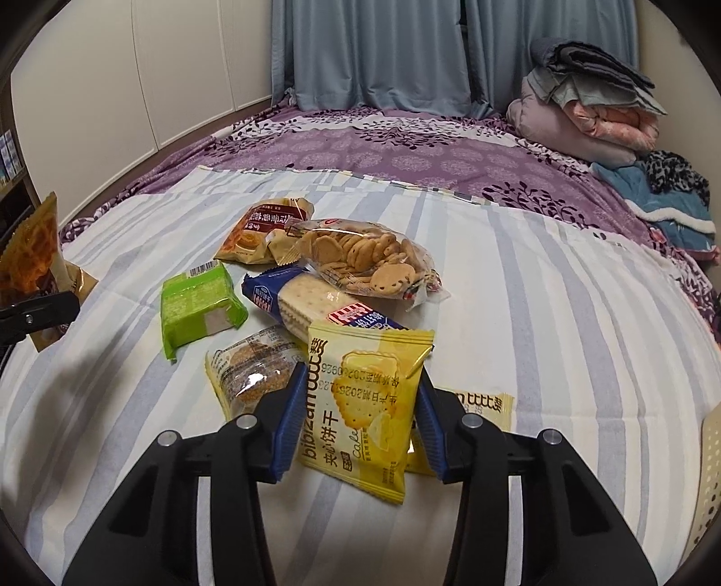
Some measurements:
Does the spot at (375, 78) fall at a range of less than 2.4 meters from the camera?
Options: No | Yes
Yes
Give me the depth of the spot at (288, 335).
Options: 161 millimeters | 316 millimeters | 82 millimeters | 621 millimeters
161 millimeters
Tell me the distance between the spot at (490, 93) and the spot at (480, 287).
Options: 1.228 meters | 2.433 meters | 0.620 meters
1.228 meters
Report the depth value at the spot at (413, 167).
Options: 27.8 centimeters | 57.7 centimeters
57.7 centimeters
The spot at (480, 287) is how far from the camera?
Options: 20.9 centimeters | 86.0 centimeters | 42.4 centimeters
20.9 centimeters
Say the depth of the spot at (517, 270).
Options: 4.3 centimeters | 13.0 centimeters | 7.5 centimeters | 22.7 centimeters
22.7 centimeters
